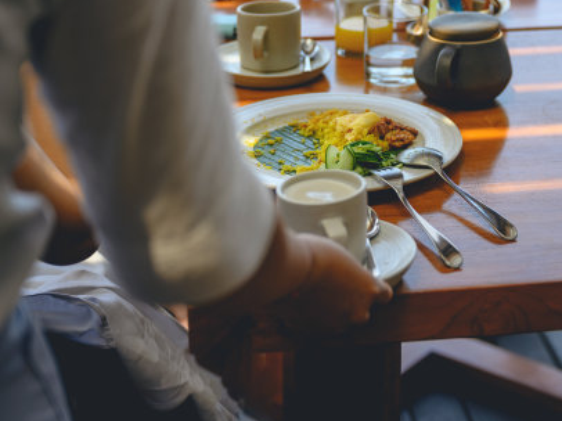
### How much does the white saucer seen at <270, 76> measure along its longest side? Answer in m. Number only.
0.14

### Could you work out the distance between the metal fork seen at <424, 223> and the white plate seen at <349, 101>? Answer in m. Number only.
0.35

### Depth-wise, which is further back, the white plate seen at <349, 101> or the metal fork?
white plate

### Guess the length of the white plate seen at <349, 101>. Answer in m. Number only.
0.29

